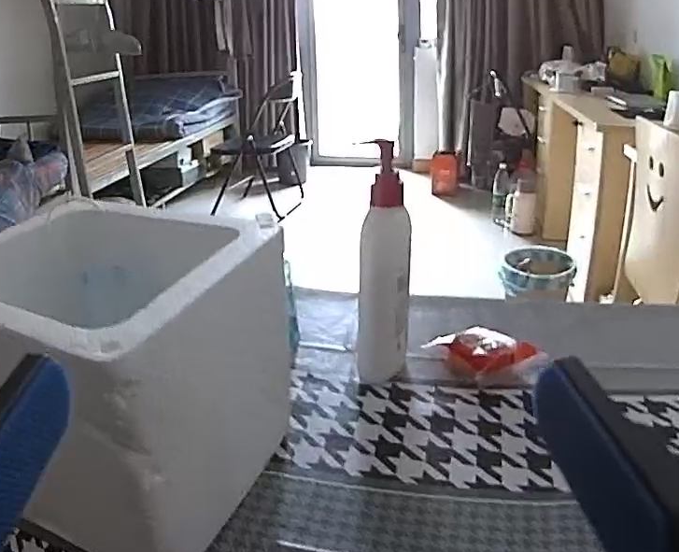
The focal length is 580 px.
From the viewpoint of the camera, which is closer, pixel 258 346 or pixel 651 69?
pixel 258 346

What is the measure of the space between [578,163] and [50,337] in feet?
6.88

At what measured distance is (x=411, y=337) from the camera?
0.54m

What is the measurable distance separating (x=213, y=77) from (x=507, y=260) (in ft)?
9.00

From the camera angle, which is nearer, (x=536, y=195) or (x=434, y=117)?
(x=536, y=195)

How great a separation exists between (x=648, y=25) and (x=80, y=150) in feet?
8.89

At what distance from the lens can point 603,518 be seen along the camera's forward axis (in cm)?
8.3

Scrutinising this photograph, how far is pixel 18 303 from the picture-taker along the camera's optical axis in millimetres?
339

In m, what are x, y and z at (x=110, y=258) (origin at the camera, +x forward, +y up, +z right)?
(0.386, 0.010, -0.162)

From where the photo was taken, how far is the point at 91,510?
10.43 inches

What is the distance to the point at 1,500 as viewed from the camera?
0.252 ft

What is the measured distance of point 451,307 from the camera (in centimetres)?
59.4

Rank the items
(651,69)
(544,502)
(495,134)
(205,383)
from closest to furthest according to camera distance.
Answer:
(205,383)
(544,502)
(651,69)
(495,134)

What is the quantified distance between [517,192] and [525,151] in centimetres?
35.7

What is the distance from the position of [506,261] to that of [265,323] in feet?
5.33

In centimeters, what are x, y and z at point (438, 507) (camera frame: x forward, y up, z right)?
(34.3, -14.9, 6.4)

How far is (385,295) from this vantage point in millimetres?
439

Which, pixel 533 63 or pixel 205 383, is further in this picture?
pixel 533 63

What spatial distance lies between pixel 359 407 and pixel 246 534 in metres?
0.15

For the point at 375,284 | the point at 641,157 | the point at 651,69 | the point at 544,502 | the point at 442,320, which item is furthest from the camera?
the point at 651,69

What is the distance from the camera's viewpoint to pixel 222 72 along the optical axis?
12.096 feet

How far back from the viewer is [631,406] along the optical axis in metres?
0.42

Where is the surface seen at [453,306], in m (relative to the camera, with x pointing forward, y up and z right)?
(0.594, -0.034, 0.119)
